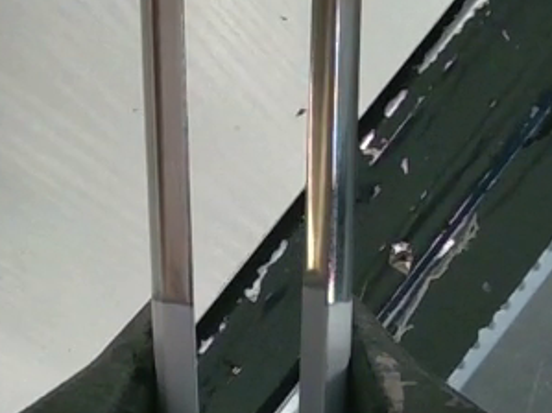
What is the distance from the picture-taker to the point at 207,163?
257mm

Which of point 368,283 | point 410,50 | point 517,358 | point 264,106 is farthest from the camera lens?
point 517,358

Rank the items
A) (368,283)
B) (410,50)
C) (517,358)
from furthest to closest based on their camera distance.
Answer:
1. (517,358)
2. (368,283)
3. (410,50)

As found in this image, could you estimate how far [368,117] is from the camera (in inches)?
11.11

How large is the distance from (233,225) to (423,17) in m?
0.10

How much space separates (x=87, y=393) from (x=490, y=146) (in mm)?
249

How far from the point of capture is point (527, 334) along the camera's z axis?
1.194 feet

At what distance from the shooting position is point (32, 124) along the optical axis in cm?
22.5

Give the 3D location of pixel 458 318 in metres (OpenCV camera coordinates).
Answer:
(0.077, 0.047, 0.336)

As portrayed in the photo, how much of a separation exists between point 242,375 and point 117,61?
0.12 metres

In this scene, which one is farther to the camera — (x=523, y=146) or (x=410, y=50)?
(x=523, y=146)

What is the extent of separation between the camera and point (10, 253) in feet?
0.77

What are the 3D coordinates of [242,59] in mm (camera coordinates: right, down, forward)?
(-11, -46, 251)

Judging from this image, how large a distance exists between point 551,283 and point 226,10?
20.4 cm

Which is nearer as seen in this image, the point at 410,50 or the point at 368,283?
the point at 410,50

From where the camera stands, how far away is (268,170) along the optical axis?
0.27 m

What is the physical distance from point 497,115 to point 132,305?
15.8 centimetres

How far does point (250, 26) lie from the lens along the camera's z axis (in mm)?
248

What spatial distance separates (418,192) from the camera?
304mm

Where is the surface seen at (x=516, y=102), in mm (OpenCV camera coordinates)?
(94, -41, 314)

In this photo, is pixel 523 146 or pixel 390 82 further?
pixel 523 146

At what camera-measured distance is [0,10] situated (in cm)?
21.0

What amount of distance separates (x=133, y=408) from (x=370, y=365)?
31 millimetres
